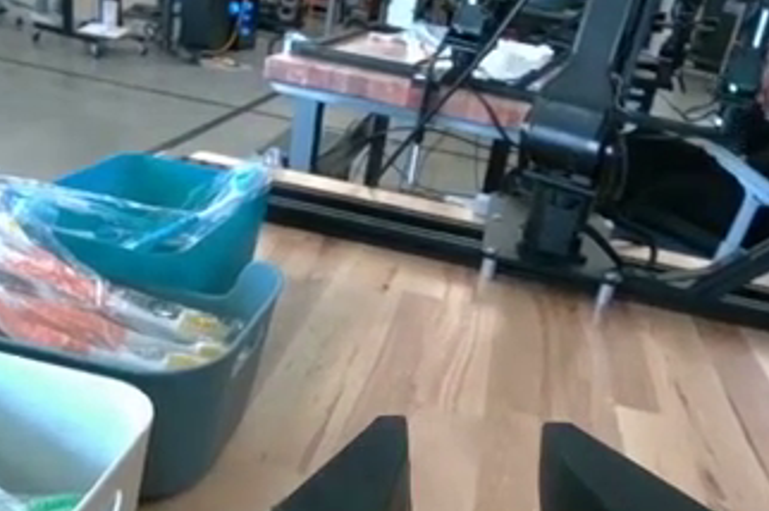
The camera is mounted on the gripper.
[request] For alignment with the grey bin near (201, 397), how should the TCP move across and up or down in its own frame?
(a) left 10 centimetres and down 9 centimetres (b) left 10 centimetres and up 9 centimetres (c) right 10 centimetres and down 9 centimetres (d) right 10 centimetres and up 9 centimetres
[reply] a
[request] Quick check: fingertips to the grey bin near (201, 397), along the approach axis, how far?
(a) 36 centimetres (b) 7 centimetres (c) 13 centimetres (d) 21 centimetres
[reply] d
